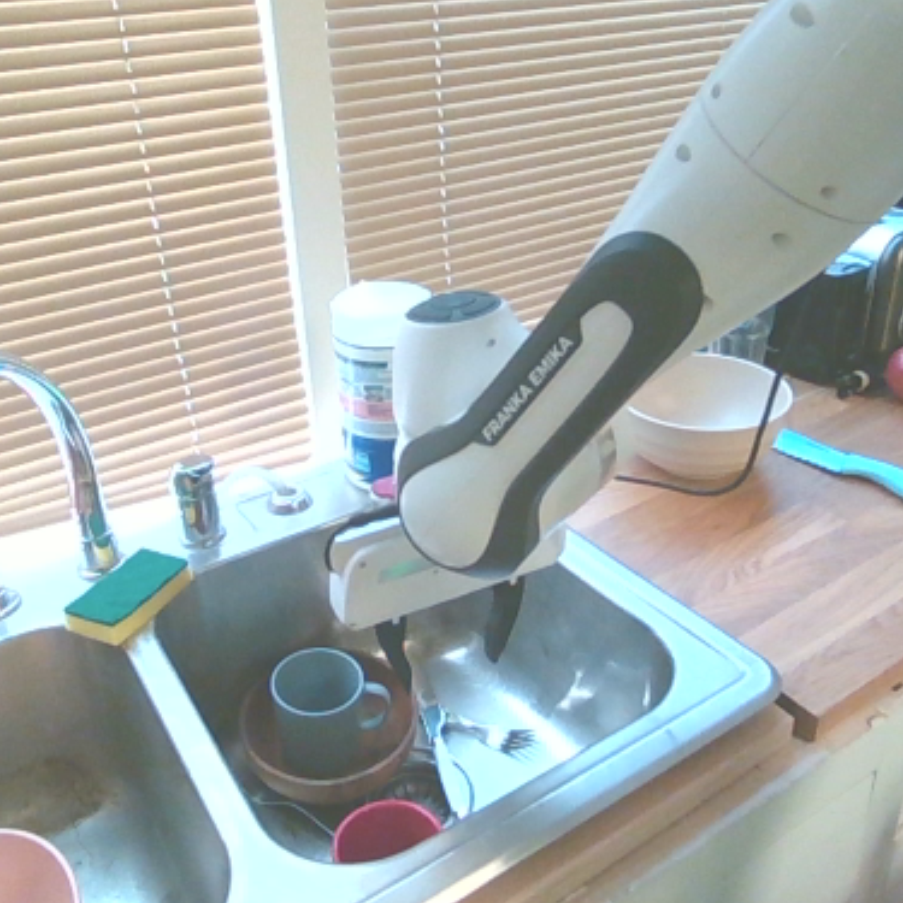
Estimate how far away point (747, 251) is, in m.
0.47
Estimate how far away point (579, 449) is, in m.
0.53
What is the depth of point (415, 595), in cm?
76.4
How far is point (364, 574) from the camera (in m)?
0.73
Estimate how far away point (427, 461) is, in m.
0.59
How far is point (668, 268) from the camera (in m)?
0.48
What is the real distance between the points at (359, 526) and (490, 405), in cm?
22.3
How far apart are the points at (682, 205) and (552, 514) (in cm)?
20.8
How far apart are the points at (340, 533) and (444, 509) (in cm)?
17.5
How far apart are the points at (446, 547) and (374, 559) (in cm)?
16.3
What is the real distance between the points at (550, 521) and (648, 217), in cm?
20.0
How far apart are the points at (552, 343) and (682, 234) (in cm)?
8.7
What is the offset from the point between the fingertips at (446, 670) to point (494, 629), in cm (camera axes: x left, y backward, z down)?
-4.1, 1.6, -4.1
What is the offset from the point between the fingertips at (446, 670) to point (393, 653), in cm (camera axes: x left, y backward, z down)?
4.6, 5.1, -3.1
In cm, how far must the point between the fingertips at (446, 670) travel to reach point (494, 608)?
7.9
